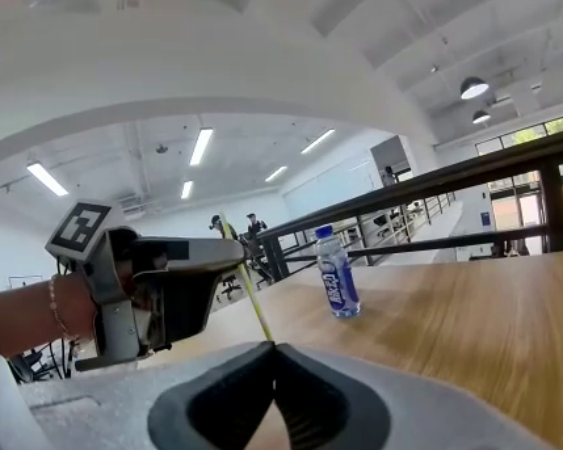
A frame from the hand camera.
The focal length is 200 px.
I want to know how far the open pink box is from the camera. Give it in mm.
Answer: No open pink box visible
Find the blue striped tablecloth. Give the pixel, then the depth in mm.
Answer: Can't see any blue striped tablecloth
